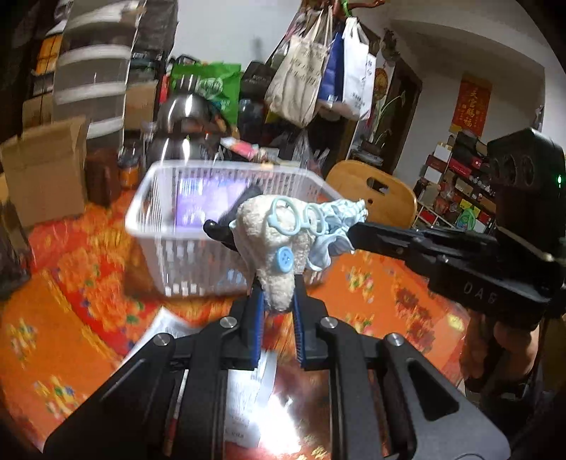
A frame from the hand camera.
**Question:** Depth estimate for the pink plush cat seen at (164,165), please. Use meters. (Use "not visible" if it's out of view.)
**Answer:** not visible

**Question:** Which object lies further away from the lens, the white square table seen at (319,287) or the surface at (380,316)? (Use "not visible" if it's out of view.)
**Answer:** not visible

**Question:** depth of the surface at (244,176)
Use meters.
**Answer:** Roughly 0.396 m.

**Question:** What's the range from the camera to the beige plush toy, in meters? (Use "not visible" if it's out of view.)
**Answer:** Roughly 0.111 m.

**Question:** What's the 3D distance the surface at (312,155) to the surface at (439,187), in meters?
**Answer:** Roughly 2.205 m.

